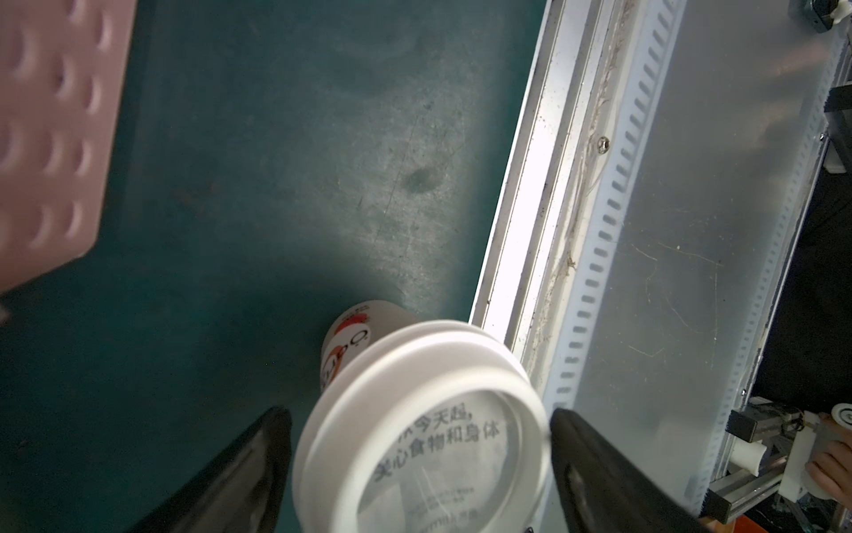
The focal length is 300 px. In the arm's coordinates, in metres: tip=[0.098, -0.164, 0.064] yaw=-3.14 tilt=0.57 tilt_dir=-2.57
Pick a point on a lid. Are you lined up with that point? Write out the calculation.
Lid: pixel (436, 383)
Where the gripper would land: (421, 426)
Gap right in the image ≈ -0.009 m (measured in the arm's xy plane; from this camera angle, the point appears right of the landing spot)
Gap up in the image ≈ 0.030 m
Image right, in the arm's axes = (cos(yaw), sin(yaw)) = (cos(-3.14), sin(-3.14)) = (-1.000, -0.002)
Image up, in the arm's axes = (-sin(yaw), cos(yaw)) = (0.002, -1.000)
Move = gap right * image right + gap up * image up = -0.009 * (-1.000, -0.002) + 0.030 * (0.002, -1.000) = (0.009, -0.030) m
Target = tip + move = (0.098, -0.164) + (0.009, -0.030) = (0.107, -0.194) m
Distance to move = sqrt(0.009^2 + (-0.030)^2) = 0.031 m
Lined up (within 0.02 m)? 0.031 >= 0.02, so no
